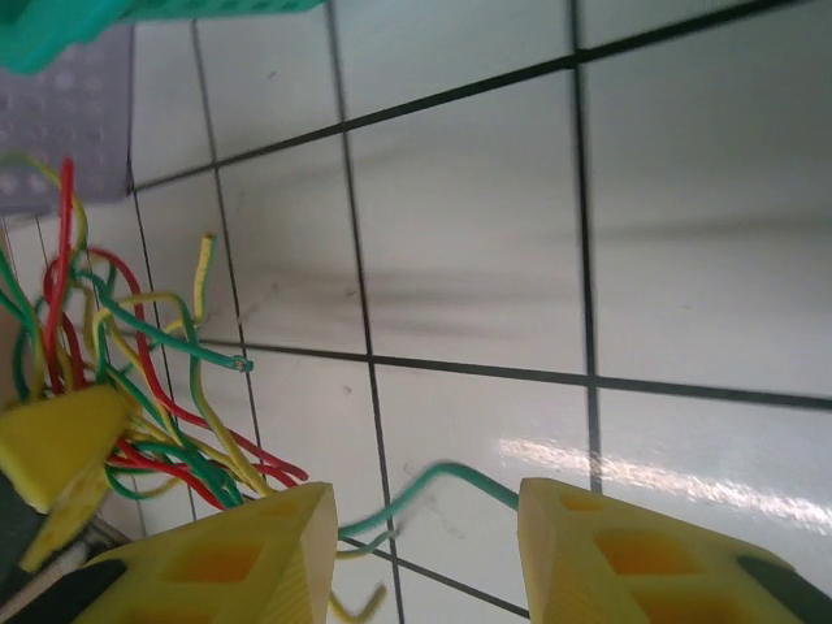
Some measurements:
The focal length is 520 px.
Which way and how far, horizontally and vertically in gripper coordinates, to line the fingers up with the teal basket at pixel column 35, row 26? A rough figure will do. Left: 0.10 meters; up: 0.08 meters.
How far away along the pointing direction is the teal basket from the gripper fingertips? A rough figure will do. 0.08 meters.
